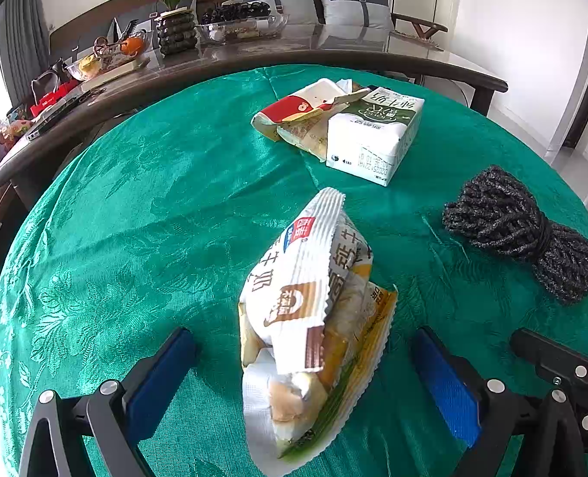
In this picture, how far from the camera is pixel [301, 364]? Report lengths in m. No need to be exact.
0.07 m
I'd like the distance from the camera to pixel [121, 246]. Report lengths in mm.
147 mm
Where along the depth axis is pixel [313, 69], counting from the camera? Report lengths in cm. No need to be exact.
37 cm
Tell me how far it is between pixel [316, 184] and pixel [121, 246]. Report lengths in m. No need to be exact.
0.14 m
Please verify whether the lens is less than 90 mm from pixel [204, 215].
nope
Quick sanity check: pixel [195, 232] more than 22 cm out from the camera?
nope
